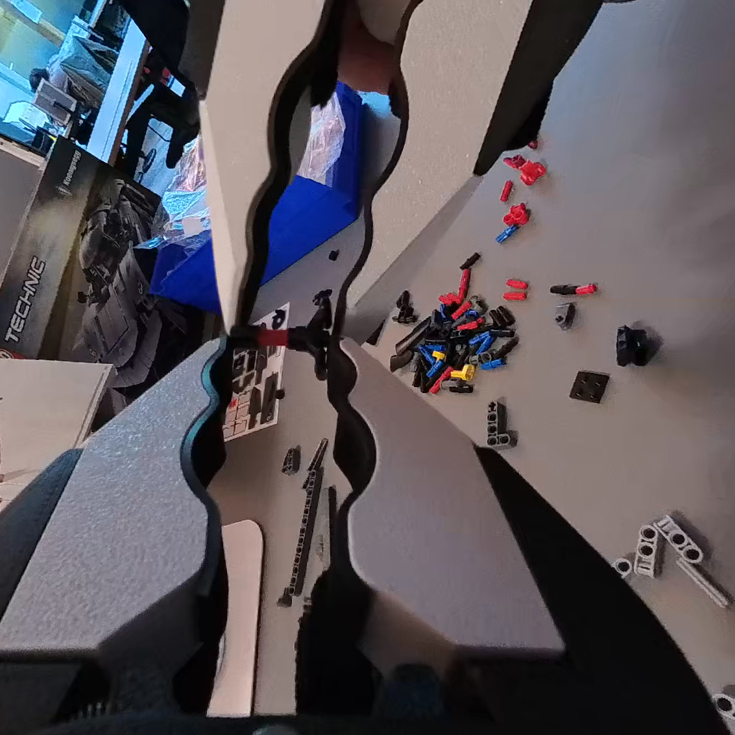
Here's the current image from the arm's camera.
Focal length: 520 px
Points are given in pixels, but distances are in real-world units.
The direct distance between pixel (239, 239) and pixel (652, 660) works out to 12 cm.
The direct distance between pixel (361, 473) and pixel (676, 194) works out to 32 cm.
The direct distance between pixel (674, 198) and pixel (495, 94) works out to 25 cm.
